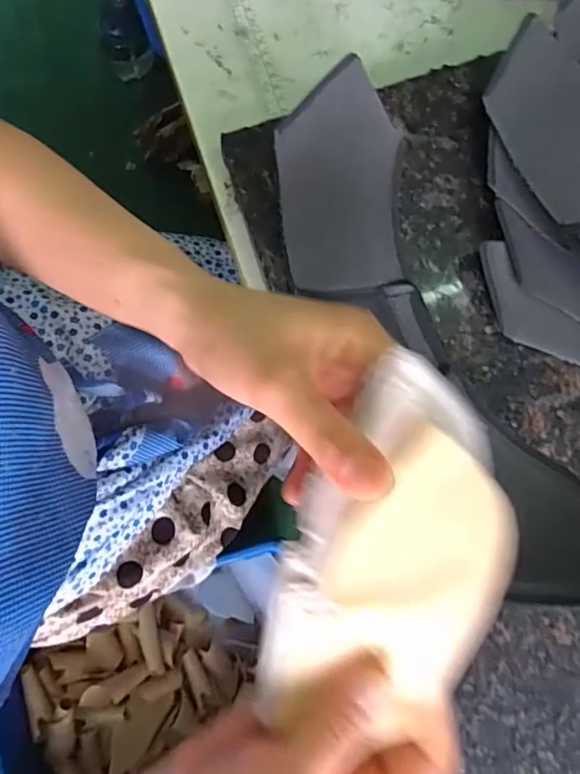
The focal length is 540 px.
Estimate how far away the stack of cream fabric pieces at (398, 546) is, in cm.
22.1
